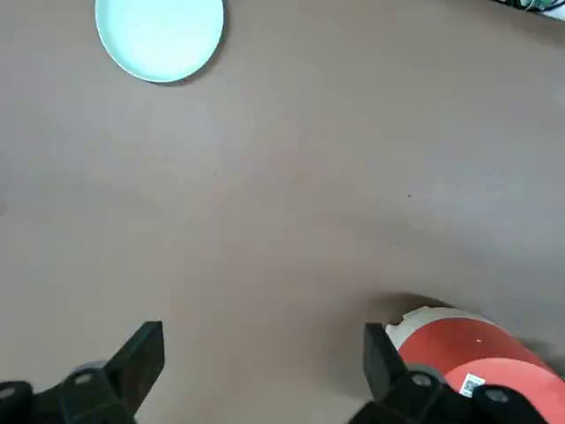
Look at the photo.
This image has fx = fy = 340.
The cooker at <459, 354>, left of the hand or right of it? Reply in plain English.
Horizontally, the cooker at <459, 354> is offset from the gripper to the right.
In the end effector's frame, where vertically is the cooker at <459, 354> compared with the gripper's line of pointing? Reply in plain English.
Seen from the wrist camera, the cooker at <459, 354> sits off the gripper axis vertically, at 13.5 cm down.
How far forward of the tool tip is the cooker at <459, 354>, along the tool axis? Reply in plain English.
Measured along the approach axis, the fingertips are short of the cooker at <459, 354> by 22.0 cm.
